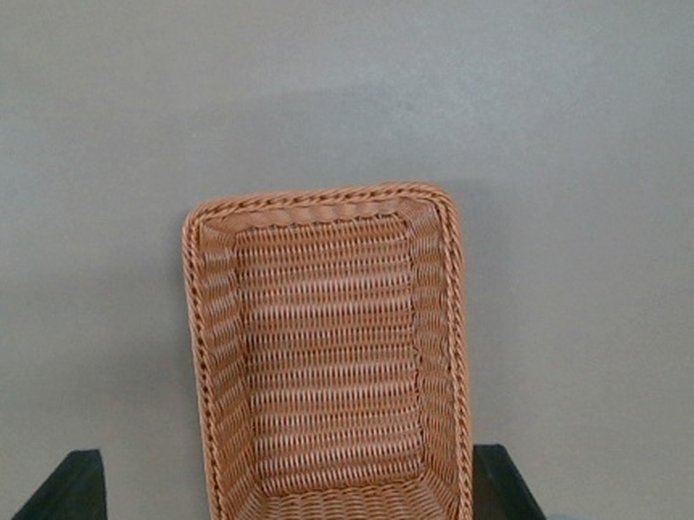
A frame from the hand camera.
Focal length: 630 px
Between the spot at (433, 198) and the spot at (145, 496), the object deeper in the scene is the spot at (145, 496).
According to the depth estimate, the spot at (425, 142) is 59.1 centimeters from the camera.
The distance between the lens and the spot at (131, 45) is 57.3 centimeters.
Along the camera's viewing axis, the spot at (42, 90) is 57.7 centimeters out.
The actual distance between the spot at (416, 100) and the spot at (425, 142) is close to 4.0 centimeters.
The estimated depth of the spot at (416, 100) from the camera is 58.5 centimeters.
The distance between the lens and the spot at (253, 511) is 62.3 centimeters.
